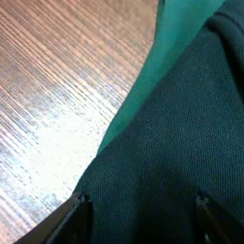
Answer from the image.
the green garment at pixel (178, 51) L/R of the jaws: right
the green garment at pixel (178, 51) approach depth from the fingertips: 0.08 m
